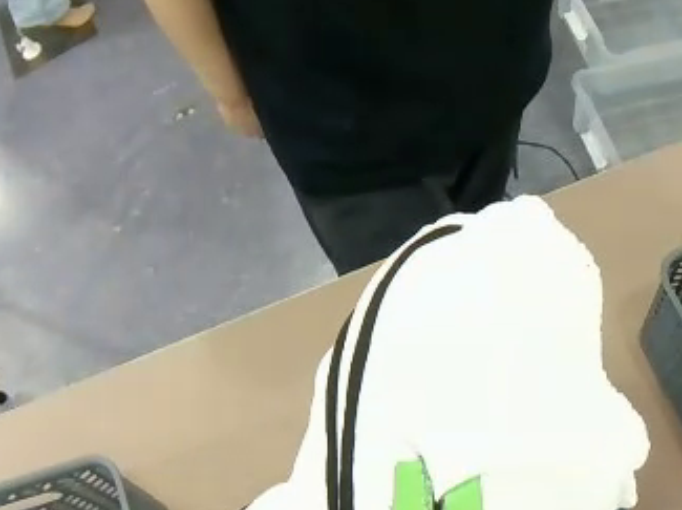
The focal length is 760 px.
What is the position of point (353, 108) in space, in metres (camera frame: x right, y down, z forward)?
(0.011, -0.140, 0.717)

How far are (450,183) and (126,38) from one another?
1535mm

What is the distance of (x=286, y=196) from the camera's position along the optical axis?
179.9 centimetres

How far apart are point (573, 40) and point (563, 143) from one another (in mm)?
345

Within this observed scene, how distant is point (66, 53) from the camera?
212.0 centimetres

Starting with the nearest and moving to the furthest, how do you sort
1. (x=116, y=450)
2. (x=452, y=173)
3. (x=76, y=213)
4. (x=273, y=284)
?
1. (x=116, y=450)
2. (x=452, y=173)
3. (x=273, y=284)
4. (x=76, y=213)

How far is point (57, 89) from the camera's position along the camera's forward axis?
2.061 metres

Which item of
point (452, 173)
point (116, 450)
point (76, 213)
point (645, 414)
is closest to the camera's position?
point (645, 414)

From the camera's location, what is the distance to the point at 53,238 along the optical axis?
183.4 centimetres

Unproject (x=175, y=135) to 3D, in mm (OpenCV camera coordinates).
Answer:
(-433, -309, 1925)

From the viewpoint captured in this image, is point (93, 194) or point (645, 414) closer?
point (645, 414)

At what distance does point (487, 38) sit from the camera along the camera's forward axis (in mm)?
676

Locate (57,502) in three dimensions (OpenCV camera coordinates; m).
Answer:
(-0.235, 0.199, 0.571)

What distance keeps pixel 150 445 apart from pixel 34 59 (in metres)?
1.830

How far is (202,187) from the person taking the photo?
6.034 feet

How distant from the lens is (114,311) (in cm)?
172.1

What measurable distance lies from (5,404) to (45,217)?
0.491m

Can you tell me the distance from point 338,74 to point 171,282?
1.154 m

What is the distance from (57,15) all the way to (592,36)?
1504 mm

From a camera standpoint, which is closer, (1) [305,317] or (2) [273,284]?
(1) [305,317]

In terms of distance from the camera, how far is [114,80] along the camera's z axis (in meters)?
2.041

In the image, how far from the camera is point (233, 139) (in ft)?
6.214

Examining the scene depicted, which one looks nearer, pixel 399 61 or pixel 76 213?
pixel 399 61
